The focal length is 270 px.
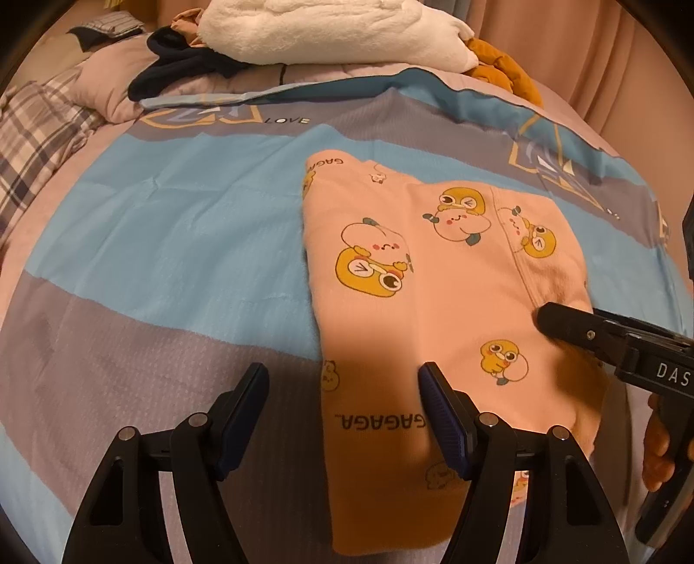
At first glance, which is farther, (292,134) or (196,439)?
(292,134)

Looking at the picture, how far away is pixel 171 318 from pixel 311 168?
13.4cm

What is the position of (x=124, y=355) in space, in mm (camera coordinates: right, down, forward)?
(-134, 35, 119)

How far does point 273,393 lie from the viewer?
0.121 meters

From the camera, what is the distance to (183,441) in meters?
0.061

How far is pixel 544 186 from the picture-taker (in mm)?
269

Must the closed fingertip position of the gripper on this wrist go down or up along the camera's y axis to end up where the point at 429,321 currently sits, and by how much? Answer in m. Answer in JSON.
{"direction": "up", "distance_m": 0.023}

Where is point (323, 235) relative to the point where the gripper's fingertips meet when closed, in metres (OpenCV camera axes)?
(-0.011, -0.066, 0.004)

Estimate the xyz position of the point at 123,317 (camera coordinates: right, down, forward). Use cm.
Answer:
(-14.6, 1.3, 13.2)

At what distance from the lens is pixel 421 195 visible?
0.556 feet

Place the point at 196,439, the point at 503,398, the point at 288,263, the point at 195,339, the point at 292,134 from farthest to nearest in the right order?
the point at 292,134, the point at 288,263, the point at 195,339, the point at 503,398, the point at 196,439

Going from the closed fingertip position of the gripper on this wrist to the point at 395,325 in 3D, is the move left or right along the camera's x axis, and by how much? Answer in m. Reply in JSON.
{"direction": "right", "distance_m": 0.022}

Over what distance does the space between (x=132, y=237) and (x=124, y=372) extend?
11.8 cm

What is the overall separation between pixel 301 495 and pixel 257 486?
0.068 feet

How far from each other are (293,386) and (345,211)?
0.313 feet

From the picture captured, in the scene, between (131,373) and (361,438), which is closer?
(361,438)

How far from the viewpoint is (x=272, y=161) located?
222mm

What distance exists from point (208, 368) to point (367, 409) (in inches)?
3.37

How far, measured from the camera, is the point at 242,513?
87 millimetres

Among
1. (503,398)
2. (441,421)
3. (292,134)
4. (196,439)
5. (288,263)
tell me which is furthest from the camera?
(292,134)

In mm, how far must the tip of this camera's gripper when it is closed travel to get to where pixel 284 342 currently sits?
34

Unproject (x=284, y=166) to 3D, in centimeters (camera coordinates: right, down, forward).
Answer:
(-5.5, -11.8, 21.7)

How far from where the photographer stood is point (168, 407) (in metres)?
0.109

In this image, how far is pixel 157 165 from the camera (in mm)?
223

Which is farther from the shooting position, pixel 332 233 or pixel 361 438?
pixel 332 233

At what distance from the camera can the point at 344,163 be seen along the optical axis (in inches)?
6.64
